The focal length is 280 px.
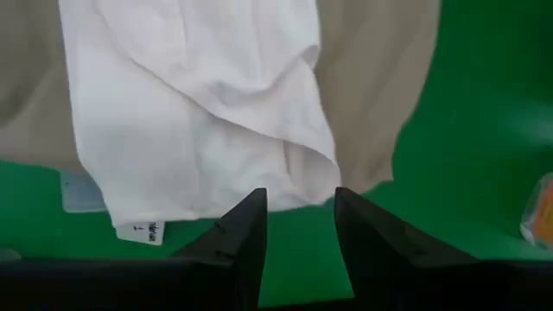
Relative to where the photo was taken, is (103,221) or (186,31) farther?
(103,221)

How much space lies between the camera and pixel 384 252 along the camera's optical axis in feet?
0.235

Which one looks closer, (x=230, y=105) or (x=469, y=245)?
(x=230, y=105)

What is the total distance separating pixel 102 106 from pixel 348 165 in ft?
0.456

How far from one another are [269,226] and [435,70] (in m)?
0.213

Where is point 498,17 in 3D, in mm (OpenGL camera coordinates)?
(215, 133, -266)

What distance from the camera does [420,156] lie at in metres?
0.270

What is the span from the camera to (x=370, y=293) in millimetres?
82

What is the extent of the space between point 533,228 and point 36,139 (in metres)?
0.431

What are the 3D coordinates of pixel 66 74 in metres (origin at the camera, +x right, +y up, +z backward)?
(-0.104, 0.041, -0.139)

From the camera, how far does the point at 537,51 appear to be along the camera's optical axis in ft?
0.918

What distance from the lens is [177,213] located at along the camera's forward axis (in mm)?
162

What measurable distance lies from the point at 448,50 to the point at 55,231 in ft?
1.233

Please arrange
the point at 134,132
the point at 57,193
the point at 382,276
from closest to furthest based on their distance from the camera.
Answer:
the point at 382,276 → the point at 134,132 → the point at 57,193

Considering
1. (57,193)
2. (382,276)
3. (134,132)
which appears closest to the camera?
(382,276)

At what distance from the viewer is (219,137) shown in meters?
0.151

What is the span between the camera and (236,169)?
15.8 centimetres

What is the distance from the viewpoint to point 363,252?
0.085 meters

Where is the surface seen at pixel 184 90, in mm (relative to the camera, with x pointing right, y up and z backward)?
(-45, 33, -139)

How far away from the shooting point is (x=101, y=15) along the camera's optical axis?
0.439ft

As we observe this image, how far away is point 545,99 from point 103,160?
1.327 feet

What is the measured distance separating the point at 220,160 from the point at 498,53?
29.4 cm
